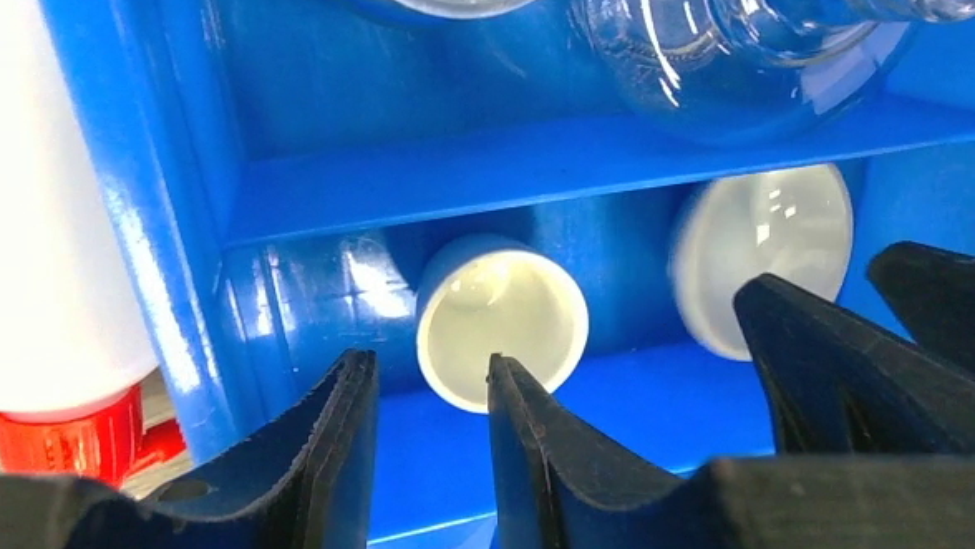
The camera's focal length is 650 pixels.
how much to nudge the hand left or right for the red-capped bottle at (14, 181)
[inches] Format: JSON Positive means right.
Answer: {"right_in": -3.0}
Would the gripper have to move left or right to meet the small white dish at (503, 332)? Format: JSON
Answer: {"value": "right"}
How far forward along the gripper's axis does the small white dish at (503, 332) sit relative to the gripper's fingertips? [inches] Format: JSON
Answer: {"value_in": 0.8}
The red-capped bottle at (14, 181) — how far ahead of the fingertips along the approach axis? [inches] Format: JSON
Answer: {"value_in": 0.4}
